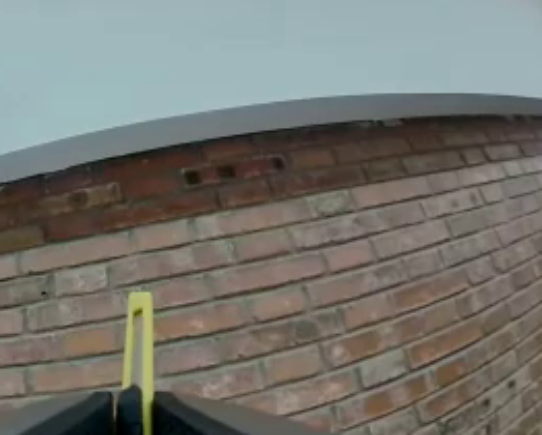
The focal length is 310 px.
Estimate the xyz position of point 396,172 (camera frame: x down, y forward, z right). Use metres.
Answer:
(-0.107, 0.802, 0.305)

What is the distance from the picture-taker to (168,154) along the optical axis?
64.8cm

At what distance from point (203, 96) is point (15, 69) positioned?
1.345 ft

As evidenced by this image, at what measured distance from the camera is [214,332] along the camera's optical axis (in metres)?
0.536

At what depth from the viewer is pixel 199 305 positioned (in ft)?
1.796

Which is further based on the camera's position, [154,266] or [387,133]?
[387,133]

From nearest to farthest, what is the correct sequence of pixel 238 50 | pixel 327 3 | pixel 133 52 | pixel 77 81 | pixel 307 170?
pixel 77 81 < pixel 133 52 < pixel 238 50 < pixel 307 170 < pixel 327 3

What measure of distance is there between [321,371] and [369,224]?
1.055 ft

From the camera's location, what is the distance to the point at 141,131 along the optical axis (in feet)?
1.729

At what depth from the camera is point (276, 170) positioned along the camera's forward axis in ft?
2.309

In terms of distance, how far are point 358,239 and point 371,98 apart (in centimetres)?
29.5

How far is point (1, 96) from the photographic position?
0.442 m

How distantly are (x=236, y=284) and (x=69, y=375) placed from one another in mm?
353

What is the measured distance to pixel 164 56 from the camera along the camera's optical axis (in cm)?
57.4

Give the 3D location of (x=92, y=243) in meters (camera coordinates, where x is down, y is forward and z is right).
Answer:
(0.047, 0.527, -0.336)

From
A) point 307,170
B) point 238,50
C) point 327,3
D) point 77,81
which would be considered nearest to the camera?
point 77,81

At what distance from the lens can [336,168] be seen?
752mm

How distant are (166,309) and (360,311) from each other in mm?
379

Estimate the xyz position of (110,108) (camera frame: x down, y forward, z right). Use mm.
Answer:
(-204, 495, -271)

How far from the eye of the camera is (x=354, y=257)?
2.222ft

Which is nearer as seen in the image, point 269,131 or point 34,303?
point 34,303

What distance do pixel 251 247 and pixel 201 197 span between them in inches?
5.56
